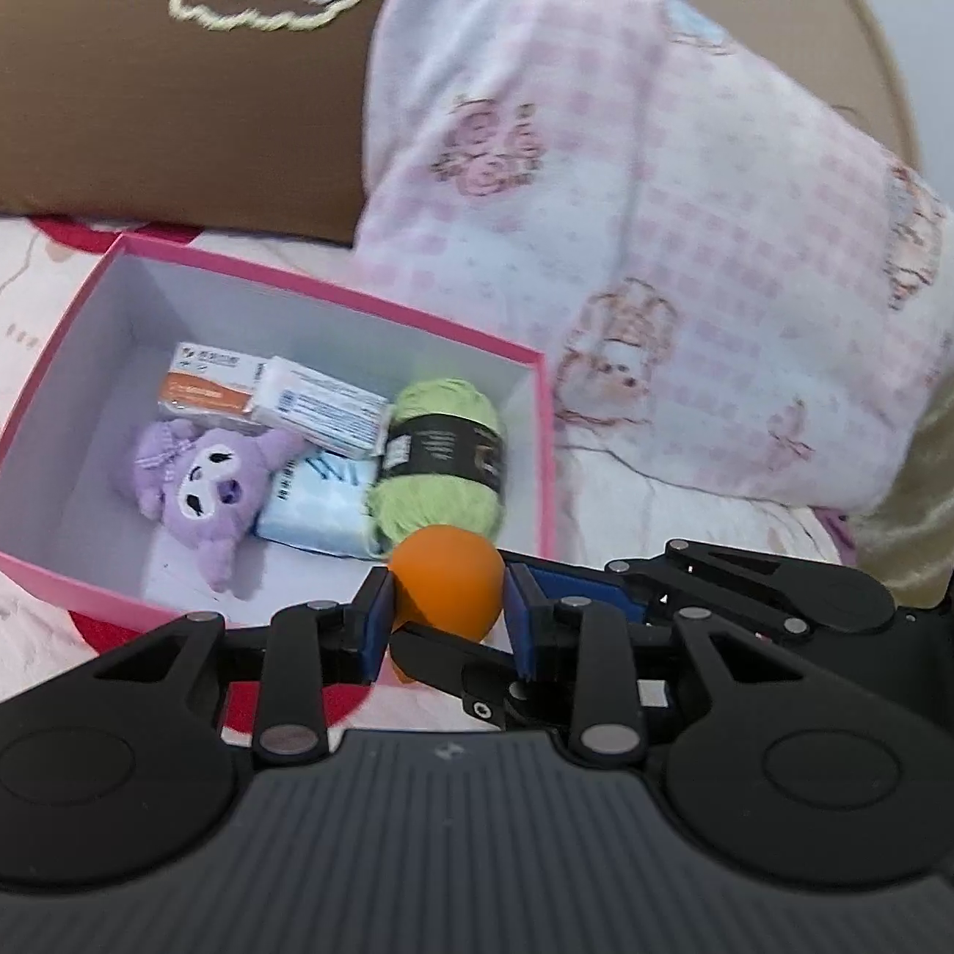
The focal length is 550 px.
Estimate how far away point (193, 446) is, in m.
0.309
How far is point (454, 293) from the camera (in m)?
0.364
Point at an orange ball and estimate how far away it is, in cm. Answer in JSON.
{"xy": [449, 574], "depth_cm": 14.7}
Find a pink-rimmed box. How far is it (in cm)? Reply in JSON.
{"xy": [50, 518], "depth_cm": 26.7}
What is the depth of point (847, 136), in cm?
32.4
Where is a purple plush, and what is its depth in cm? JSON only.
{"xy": [205, 485], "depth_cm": 30.0}
